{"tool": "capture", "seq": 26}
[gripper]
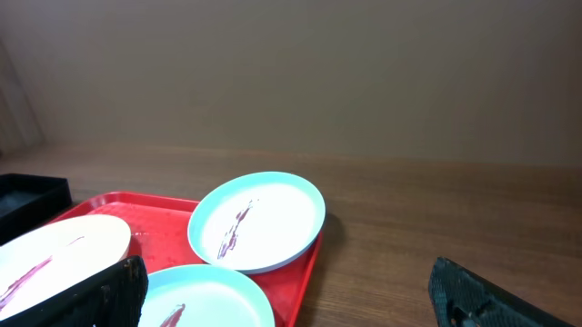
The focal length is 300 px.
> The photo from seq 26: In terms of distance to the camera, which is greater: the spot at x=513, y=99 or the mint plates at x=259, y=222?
spot at x=513, y=99
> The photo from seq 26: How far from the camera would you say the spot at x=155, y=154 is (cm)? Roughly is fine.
72
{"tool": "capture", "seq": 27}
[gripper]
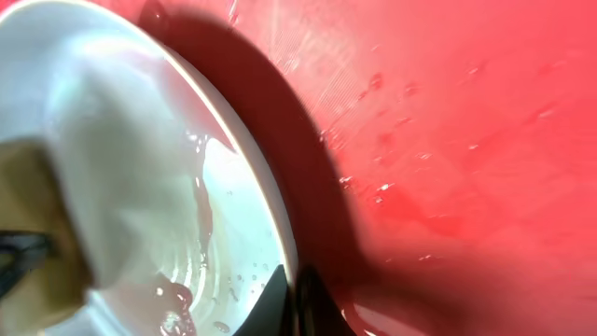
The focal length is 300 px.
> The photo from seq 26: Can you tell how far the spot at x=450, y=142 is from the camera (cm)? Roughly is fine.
56
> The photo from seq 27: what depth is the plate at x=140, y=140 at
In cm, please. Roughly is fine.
12
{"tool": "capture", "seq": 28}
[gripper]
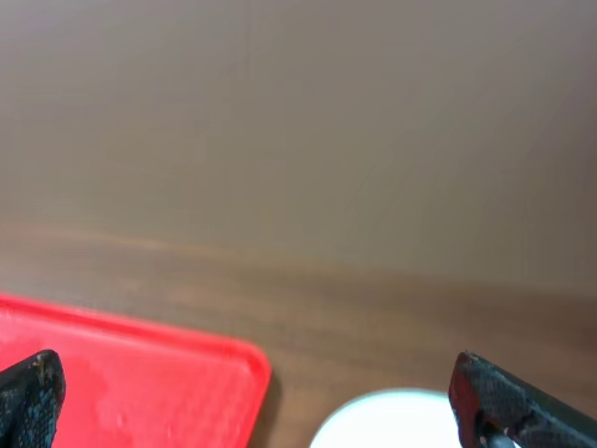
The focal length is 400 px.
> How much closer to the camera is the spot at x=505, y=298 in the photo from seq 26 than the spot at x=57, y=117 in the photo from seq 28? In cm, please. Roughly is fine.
59
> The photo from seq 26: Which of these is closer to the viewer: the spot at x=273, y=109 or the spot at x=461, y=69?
spot at x=461, y=69
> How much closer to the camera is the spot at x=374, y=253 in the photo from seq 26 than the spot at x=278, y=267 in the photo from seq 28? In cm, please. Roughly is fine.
27
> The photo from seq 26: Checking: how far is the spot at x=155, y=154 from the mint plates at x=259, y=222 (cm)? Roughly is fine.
43
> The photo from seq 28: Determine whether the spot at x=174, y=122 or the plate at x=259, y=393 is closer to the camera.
plate at x=259, y=393
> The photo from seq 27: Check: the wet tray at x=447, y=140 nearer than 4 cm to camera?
No.
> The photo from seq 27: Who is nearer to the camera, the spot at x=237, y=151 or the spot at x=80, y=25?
spot at x=237, y=151
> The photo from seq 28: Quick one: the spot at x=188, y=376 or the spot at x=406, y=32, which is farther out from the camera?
spot at x=406, y=32
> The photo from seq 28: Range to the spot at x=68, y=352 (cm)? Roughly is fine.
41
